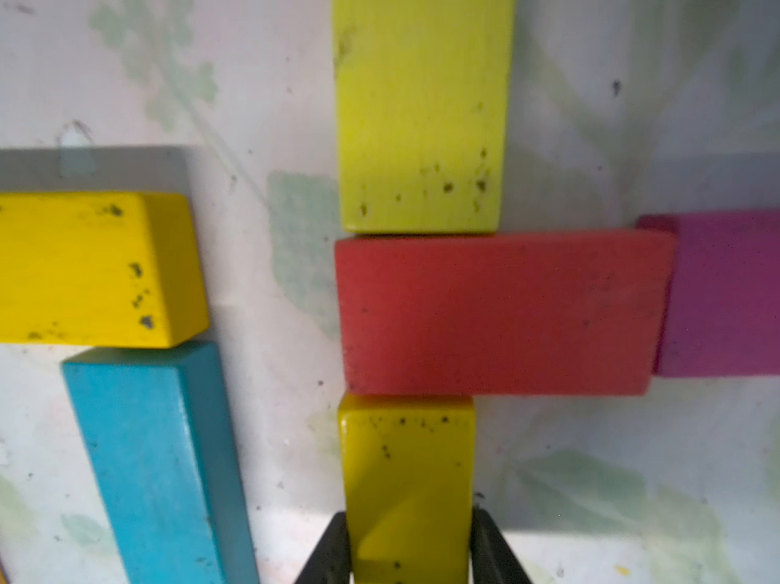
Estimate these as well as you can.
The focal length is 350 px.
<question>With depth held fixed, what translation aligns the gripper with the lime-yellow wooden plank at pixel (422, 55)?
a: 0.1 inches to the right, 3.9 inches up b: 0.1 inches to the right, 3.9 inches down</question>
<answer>a</answer>
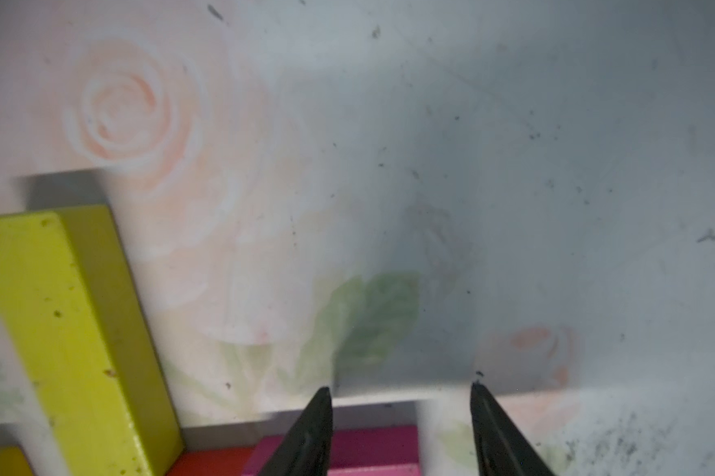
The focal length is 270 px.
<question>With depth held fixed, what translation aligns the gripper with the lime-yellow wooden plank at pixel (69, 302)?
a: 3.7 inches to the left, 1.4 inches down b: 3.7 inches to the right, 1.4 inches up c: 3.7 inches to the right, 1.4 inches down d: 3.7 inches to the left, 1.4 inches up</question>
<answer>d</answer>
